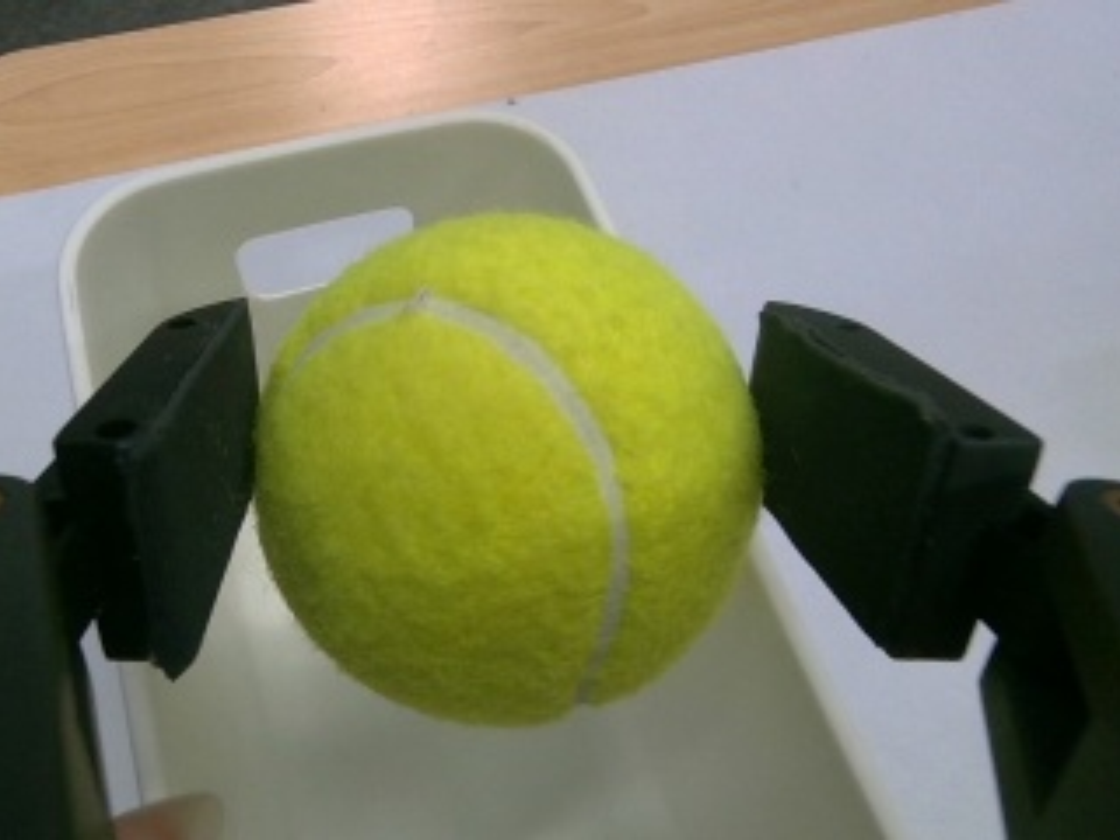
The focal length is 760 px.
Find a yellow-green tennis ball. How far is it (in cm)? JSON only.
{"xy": [509, 428], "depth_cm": 8.3}
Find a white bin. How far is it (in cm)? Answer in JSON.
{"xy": [344, 782], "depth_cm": 18.7}
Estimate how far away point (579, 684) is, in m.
0.09
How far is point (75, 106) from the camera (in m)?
0.31
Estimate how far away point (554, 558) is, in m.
0.08
